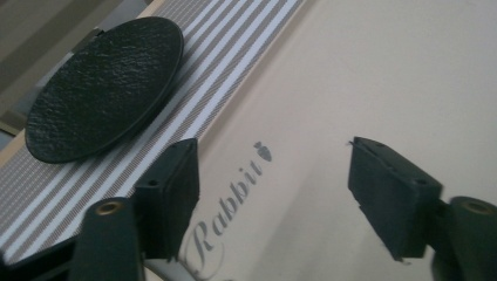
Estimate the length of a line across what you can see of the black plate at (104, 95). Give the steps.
Actual span ~ 19.8 cm
Edges: (29, 149), (181, 35)
Span in the image = sqrt((181 - 29)**2 + (149 - 35)**2) = 190 px
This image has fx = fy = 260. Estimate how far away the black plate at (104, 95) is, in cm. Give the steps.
Depth = focal length * actual span / span in the image = 260 * 19.8 / 190 = 27.1 cm
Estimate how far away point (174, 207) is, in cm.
7.4
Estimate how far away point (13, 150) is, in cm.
35.8
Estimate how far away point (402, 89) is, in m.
0.18
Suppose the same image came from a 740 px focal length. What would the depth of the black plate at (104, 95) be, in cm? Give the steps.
Depth = focal length * actual span / span in the image = 740 * 19.8 / 190 = 77.1 cm
